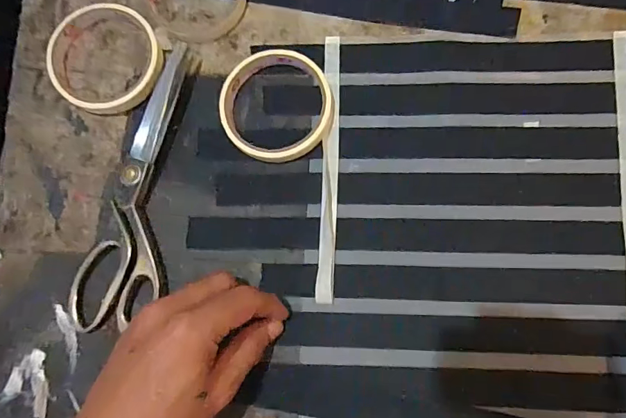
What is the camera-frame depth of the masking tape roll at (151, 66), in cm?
35.1
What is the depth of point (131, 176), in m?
0.334
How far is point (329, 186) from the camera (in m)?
0.338
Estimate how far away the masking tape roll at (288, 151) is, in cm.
34.6
